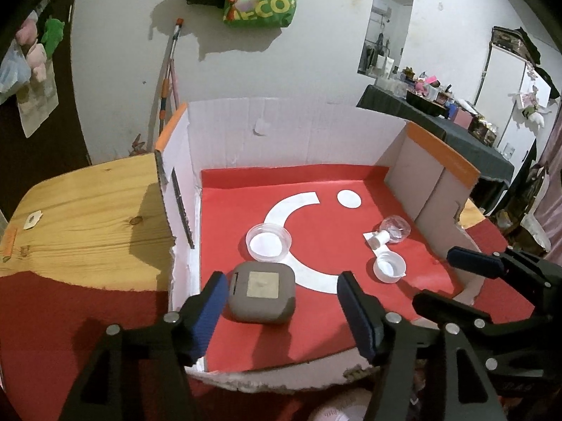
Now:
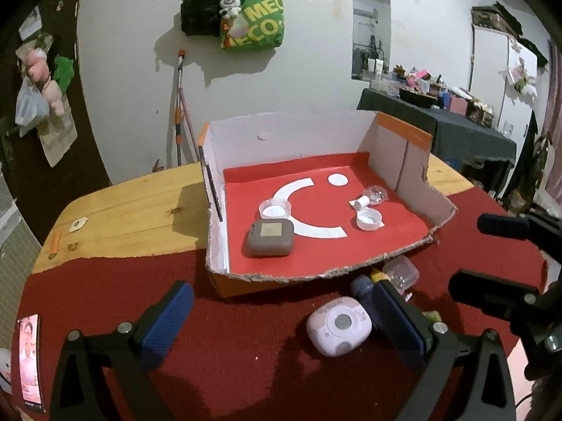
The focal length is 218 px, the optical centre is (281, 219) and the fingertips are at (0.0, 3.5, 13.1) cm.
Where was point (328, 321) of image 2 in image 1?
out of view
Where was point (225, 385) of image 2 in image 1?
out of view
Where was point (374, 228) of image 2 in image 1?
[395, 280]
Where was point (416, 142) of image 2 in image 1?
[458, 173]
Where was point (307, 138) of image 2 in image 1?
[319, 139]
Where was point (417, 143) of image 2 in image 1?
[458, 175]
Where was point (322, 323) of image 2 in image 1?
out of view
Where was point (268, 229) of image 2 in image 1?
[259, 285]
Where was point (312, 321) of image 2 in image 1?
out of view
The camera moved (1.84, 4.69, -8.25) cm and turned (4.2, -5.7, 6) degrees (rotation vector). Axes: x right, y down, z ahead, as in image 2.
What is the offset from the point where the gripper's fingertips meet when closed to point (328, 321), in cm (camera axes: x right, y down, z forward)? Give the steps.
Same point in image 1: out of view, so can't triangulate
Depth ~ 15.1 cm
Right of the camera ~ 3.6 cm
Down from the camera ~ 7.9 cm
From the fingertips = (right, down, depth) - fingertips = (3.6, 7.9, 15.1) - (0.0, 3.5, 13.1) = (3.6, 4.4, 2.0) cm
Between the fingers? no
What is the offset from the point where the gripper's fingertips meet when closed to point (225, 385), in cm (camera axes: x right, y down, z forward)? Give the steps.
Same point in image 1: out of view, so can't triangulate
Depth ~ 13.3 cm
Right of the camera ~ -4.5 cm
Down from the camera ~ 13.4 cm
From the fingertips = (right, down, depth) - fingertips = (-4.5, 13.4, 13.3) - (0.0, 3.5, 13.1) = (-4.5, 9.9, 0.2) cm
Between the fingers? no
